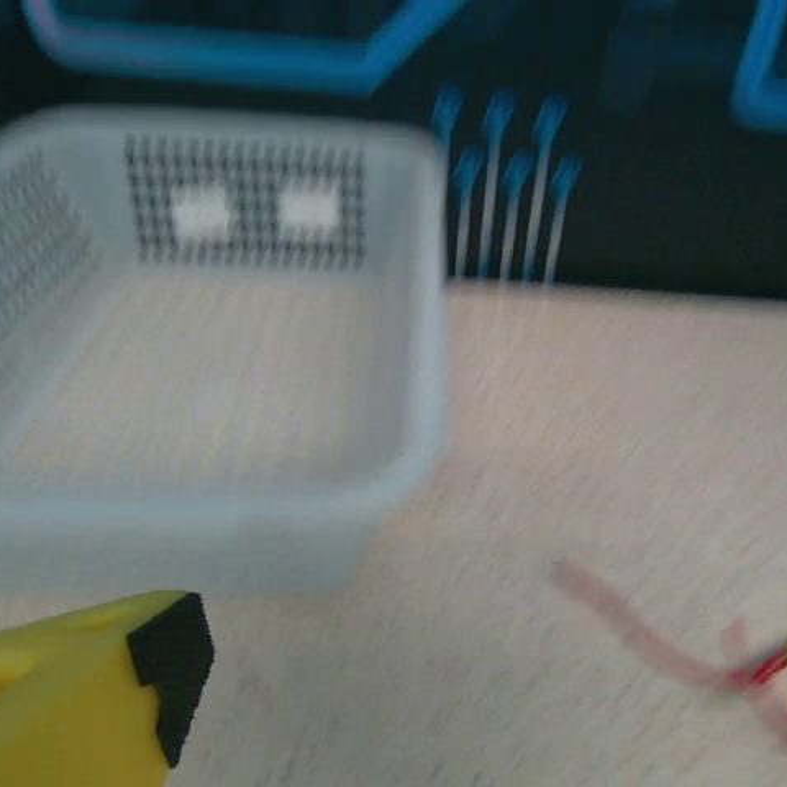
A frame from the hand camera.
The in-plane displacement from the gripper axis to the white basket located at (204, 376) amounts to 17.9 cm to the left and 9.5 cm down.
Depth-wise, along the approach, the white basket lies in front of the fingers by 28.0 cm.
